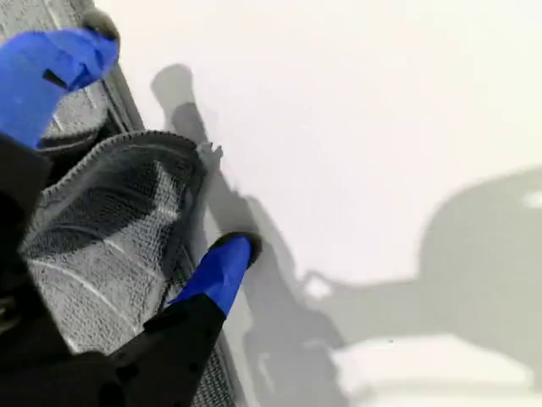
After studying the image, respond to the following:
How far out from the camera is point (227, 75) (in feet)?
0.448

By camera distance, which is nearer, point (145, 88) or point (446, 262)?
point (446, 262)

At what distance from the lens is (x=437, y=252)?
0.366 ft

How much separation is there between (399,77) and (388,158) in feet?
0.075

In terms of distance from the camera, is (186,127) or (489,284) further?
(186,127)

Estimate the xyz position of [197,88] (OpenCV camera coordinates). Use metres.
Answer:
(-0.029, -0.043, 0.144)

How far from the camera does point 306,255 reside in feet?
0.444

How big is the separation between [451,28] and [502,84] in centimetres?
1.9

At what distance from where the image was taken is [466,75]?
0.332ft

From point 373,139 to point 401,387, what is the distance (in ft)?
0.266

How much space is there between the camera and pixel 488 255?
0.105 meters

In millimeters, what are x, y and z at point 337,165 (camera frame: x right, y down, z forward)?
(20, -12, 122)

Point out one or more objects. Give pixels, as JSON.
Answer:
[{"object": "towel", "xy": [114, 233]}]

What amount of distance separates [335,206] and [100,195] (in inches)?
3.42

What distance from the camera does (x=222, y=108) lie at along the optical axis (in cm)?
14.0

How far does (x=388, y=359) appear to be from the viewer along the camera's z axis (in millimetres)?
127

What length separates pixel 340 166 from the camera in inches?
4.81
